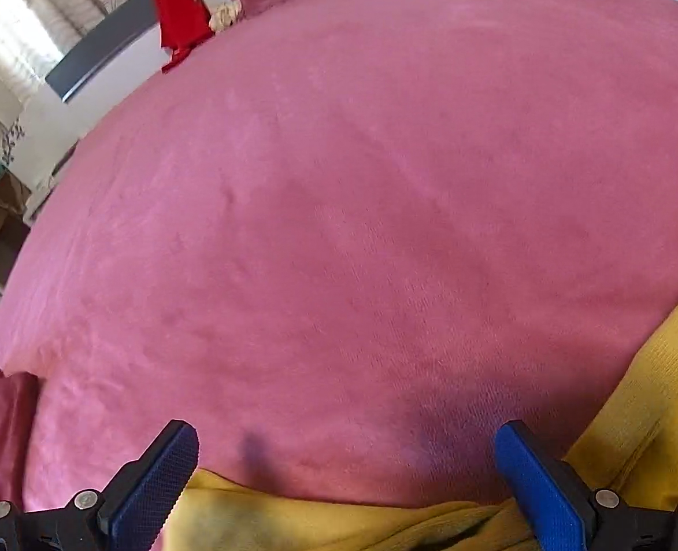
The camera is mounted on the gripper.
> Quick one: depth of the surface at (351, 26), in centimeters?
41.0cm.
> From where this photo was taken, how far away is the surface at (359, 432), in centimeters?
11.5cm.
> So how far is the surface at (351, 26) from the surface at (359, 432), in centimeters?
49.9cm.
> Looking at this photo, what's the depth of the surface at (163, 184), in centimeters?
31.0cm.
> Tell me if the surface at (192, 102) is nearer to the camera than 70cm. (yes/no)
Yes.
